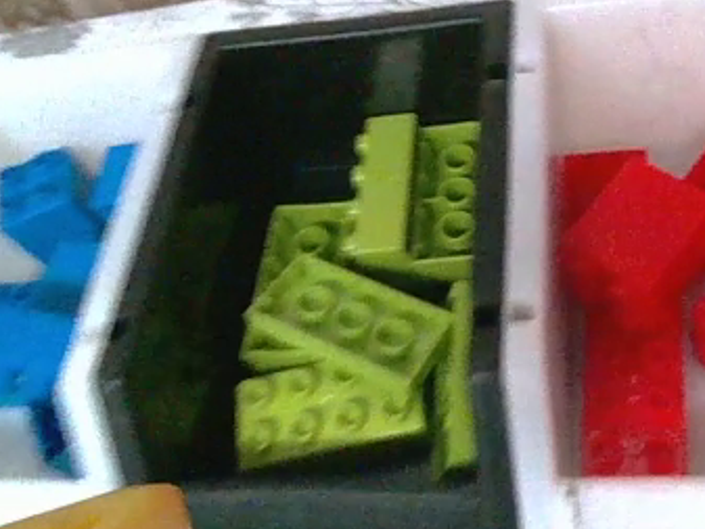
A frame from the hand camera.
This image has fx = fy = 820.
i need the depth for the lime green plastic bricks located at [344, 323]
Answer in metres.
=> 0.285 meters
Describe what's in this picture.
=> A black bin holding lime green toy bricks sits between white bins with blue bricks on the left and red bricks on the right.
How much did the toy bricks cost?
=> The photo can't show what they cost.
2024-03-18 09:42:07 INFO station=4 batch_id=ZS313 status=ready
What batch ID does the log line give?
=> ZS313
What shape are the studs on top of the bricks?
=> Round, like short cylinders
